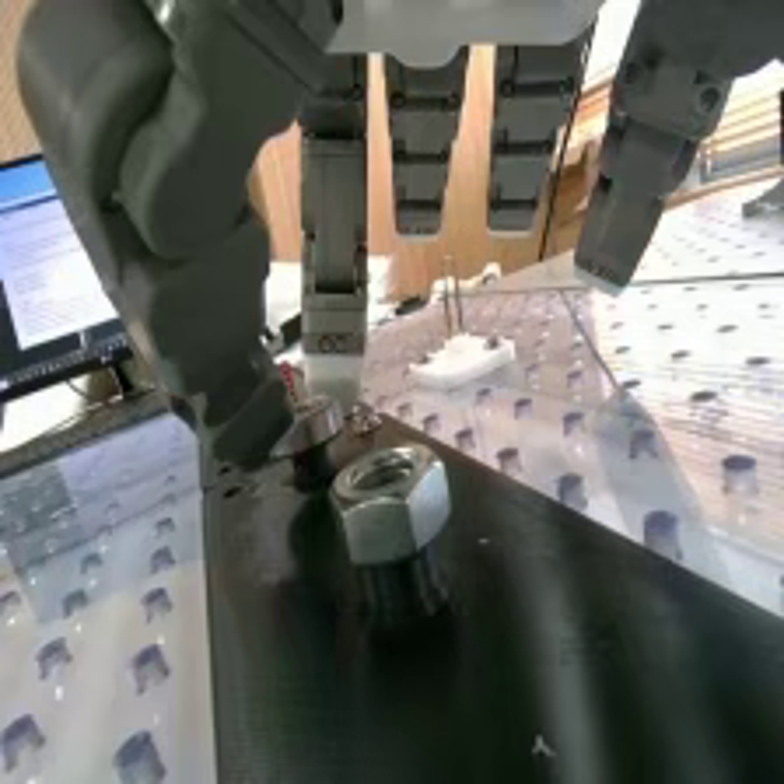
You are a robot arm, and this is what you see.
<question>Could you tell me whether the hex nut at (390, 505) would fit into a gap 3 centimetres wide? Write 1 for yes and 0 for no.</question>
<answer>1</answer>
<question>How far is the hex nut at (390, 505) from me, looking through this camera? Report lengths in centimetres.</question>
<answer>7.4 centimetres or so.</answer>
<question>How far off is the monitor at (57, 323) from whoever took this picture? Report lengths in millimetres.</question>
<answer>About 899 millimetres.</answer>
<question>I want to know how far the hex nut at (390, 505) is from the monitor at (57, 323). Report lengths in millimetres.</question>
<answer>roughly 1050 millimetres</answer>
